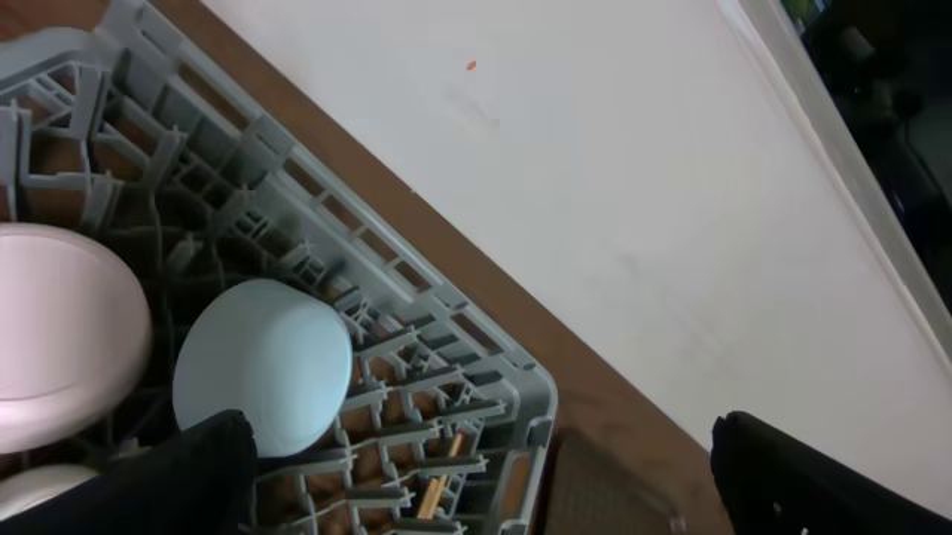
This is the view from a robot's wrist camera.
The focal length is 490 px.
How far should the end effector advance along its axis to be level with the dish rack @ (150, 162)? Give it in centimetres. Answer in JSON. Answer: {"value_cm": 26.9}
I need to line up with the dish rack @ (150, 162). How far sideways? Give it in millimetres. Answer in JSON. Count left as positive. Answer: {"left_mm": 235}
